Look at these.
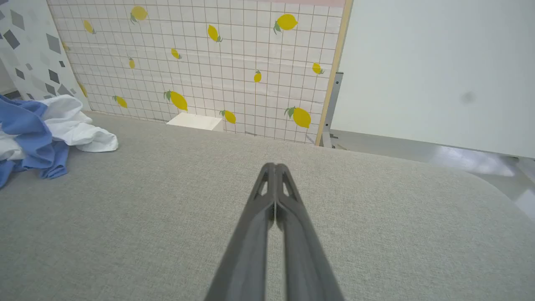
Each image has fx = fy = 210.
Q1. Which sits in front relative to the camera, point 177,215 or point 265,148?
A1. Point 177,215

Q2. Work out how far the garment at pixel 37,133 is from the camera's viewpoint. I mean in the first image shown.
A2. 29.1 centimetres

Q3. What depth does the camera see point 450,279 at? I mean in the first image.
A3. 20.9 centimetres

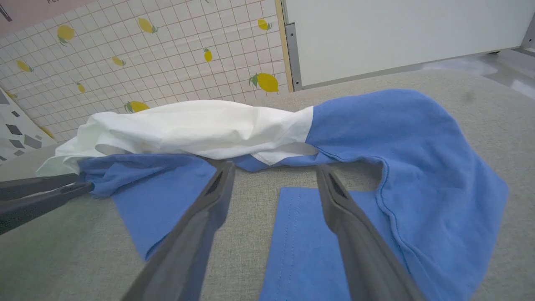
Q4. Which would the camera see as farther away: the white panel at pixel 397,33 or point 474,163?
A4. The white panel at pixel 397,33

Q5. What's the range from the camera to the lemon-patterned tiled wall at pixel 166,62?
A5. 79.3 centimetres

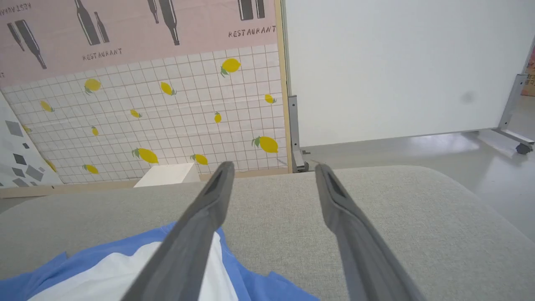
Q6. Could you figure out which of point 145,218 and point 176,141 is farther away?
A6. Point 176,141

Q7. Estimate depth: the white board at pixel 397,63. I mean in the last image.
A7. 89.5 centimetres

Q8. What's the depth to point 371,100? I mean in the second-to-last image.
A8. 18.3 centimetres

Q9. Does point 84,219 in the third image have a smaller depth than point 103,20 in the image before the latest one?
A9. Yes

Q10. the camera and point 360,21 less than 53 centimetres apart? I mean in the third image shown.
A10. No

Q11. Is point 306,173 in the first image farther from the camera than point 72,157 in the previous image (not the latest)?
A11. Yes

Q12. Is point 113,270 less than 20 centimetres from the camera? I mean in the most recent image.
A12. No

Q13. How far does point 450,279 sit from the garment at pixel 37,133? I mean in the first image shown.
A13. 56.7 centimetres

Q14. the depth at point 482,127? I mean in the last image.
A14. 102.1 centimetres

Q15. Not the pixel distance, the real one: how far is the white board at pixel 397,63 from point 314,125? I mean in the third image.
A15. 44.7 centimetres

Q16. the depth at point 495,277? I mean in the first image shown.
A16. 21.6 centimetres

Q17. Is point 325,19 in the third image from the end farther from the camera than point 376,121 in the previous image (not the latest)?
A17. Yes

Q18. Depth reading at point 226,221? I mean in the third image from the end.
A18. 24.8 centimetres

